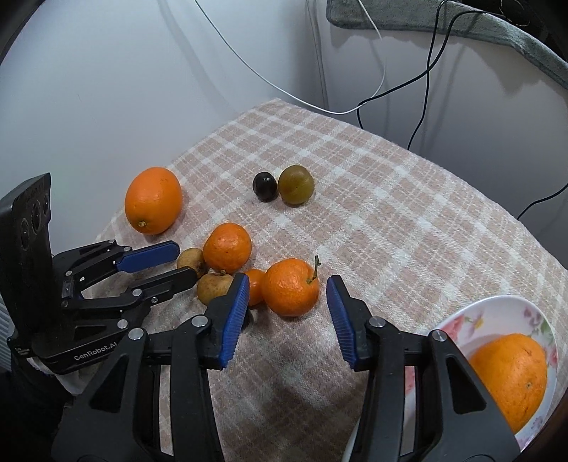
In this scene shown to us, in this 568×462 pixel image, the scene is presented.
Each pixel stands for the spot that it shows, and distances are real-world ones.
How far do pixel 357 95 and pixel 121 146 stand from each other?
432 mm

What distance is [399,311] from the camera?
12.8cm

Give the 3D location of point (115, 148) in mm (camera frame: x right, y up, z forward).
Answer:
(-239, 107, 223)

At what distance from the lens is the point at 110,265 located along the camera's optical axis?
14.0 cm

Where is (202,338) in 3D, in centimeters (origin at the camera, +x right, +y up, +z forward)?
(-3.1, -4.2, 6.9)

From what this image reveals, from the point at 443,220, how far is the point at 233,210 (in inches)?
7.78

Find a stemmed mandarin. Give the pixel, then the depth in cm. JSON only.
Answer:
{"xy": [290, 287], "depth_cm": 12.4}

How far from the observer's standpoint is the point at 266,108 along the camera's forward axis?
318 millimetres

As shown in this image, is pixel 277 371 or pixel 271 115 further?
pixel 271 115

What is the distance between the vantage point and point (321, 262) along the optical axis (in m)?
0.162

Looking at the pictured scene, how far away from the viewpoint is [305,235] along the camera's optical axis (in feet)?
0.585

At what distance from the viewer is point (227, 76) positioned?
0.919 ft

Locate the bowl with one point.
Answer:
(496,313)

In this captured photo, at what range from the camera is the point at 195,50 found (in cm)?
21.9

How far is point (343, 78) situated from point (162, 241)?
0.434 meters

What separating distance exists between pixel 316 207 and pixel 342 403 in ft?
0.522

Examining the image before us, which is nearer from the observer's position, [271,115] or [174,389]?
[174,389]

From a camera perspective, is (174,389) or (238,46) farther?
(238,46)

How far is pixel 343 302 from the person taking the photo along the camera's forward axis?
9.5 cm
